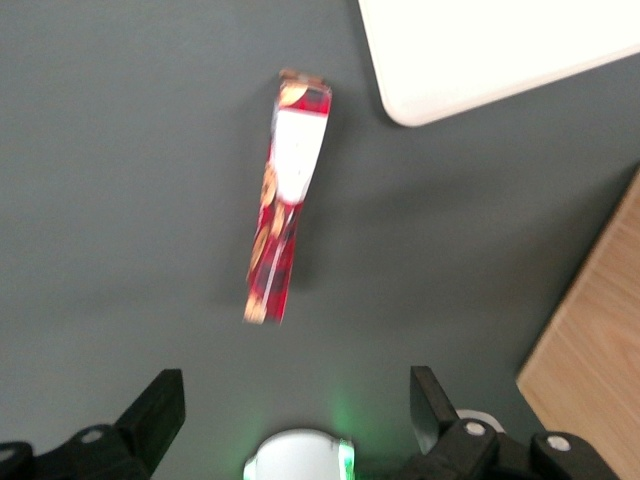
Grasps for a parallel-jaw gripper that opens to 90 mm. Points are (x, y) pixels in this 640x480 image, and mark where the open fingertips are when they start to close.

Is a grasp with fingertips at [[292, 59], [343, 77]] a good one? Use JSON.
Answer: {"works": false, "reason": "slips"}

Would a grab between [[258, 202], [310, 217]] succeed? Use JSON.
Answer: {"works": true}

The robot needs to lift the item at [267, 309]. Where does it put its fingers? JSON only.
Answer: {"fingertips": [[261, 207], [308, 215]]}

